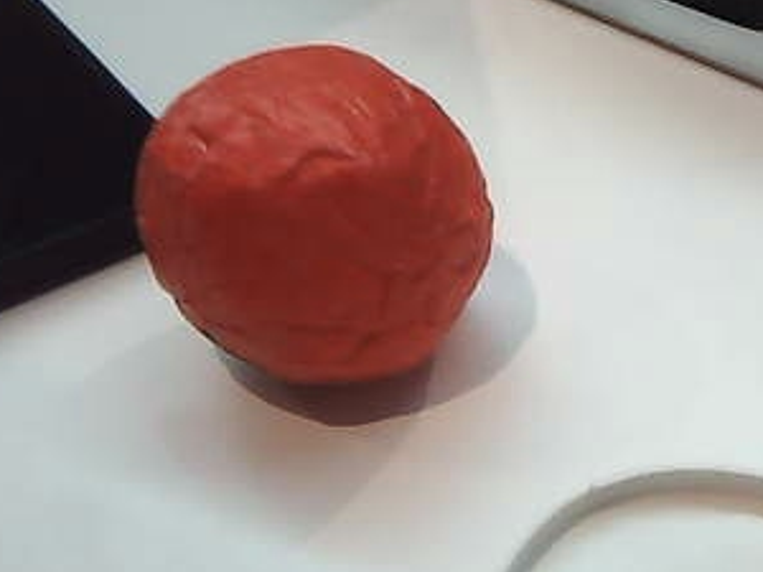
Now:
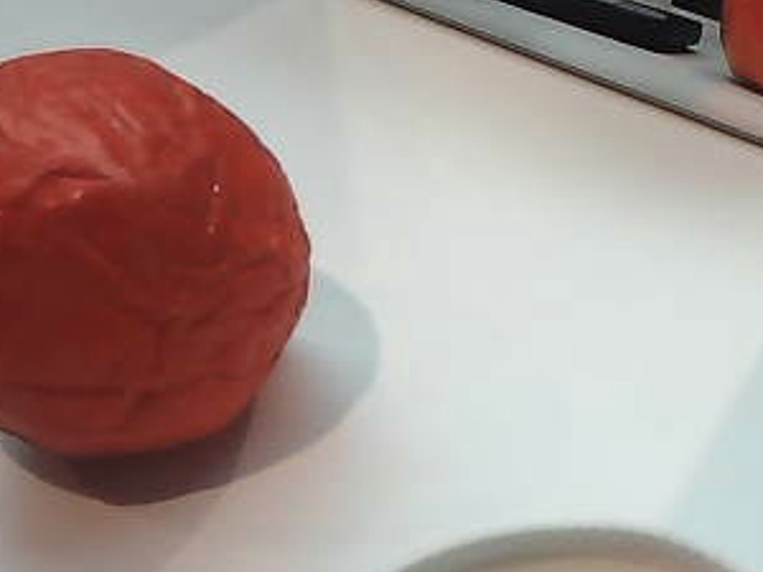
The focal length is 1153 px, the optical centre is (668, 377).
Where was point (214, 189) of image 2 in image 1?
[431, 169]
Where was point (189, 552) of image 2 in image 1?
[393, 467]
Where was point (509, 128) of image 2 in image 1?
[637, 107]
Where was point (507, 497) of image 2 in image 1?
[652, 432]
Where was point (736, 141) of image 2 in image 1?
out of view
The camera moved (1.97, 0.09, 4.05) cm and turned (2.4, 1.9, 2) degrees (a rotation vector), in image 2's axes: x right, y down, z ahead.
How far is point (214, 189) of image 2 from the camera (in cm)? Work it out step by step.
In image 1: (431, 169)
Lens distortion: small
Corrected for the turn = (431, 169) rotated by (-2.4, -1.9, -2) degrees = (386, 226)
Disparity in x = 386 - 214 = 172 px
Pixels from centre = 386 - 668 = -282 px
Depth = (focal length * move right - pixels from centre * move ahead) / disparity = (1153 * 1.97 - (-282) * 4.05) / 172 = (2271.41 - (-1142.1)) / 172 = 3413.51 / 172 = 19.8 cm
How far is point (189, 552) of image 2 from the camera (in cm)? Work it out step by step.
In image 1: (393, 467)
Lens distortion: small
Corrected for the turn = (393, 467) rotated by (-2.4, -1.9, -2) degrees = (355, 527)
Disparity in x = 355 - 189 = 166 px
Pixels from centre = 355 - 668 = -313 px
Depth = (focal length * move right - pixels from centre * move ahead) / disparity = (1153 * 1.97 - (-313) * 4.05) / 166 = (2271.41 - (-1267.65)) / 166 = 3539.06 / 166 = 21.3 cm
